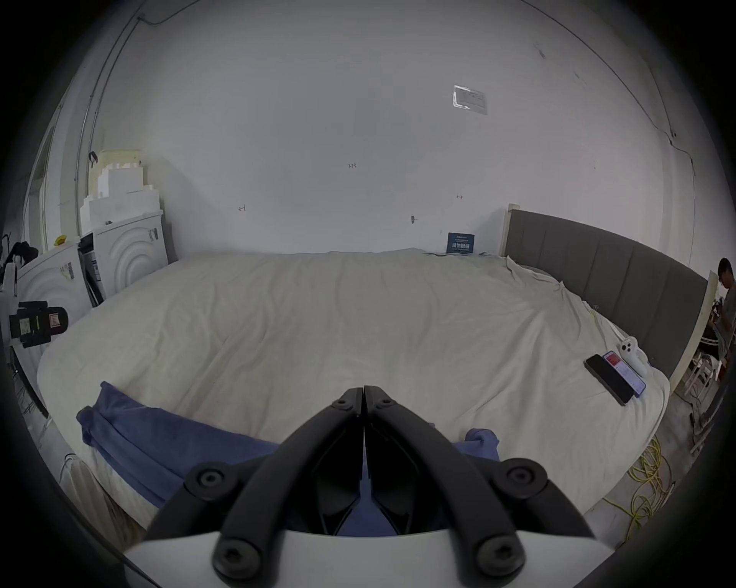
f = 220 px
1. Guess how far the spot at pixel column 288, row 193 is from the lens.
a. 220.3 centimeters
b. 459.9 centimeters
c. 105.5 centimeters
c.
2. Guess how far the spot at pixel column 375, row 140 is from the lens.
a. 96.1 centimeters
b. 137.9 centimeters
a.
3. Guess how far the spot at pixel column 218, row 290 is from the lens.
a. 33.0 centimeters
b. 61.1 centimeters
b.
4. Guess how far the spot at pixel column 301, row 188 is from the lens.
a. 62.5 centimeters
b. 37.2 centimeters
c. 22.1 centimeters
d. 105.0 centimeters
d.
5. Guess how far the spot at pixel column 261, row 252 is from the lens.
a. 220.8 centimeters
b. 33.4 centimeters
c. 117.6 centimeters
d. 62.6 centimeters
c.
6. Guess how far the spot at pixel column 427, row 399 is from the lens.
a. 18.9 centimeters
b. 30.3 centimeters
b.
